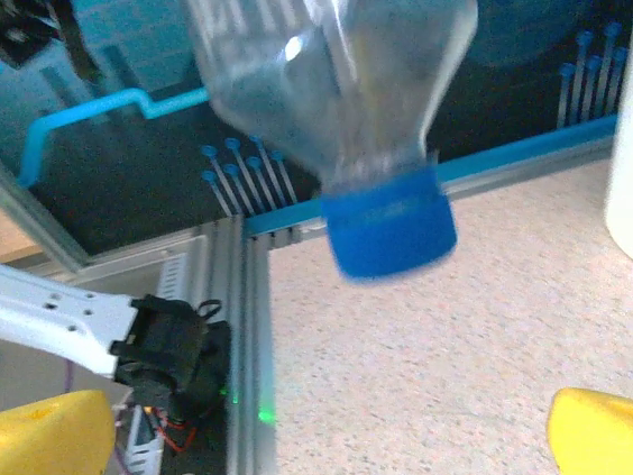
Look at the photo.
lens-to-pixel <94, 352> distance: 0.378 m
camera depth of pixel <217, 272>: 0.643 m
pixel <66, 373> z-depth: 0.554 m
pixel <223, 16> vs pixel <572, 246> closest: pixel <223, 16>
